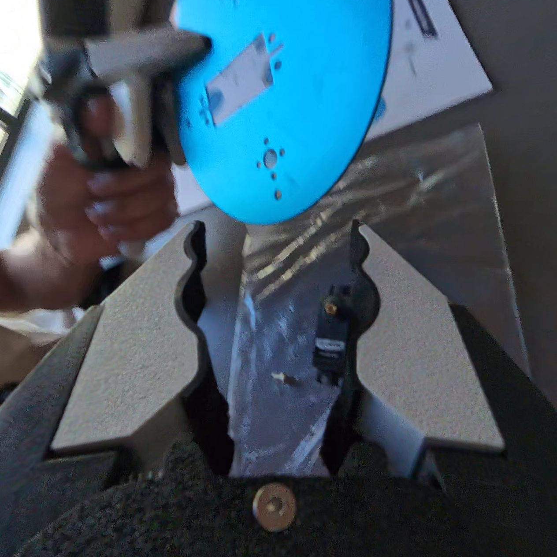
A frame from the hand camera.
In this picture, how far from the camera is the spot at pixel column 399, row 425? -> Approximately 65mm.
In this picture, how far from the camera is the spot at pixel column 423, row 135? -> Approximately 247mm.
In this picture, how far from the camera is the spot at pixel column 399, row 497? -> Approximately 52mm.
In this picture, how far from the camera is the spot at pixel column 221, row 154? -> Approximately 160mm.
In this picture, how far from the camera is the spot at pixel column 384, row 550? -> Approximately 47mm.
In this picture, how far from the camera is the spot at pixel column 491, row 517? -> Approximately 53mm.
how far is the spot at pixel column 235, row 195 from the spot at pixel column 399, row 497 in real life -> Approximately 133mm.
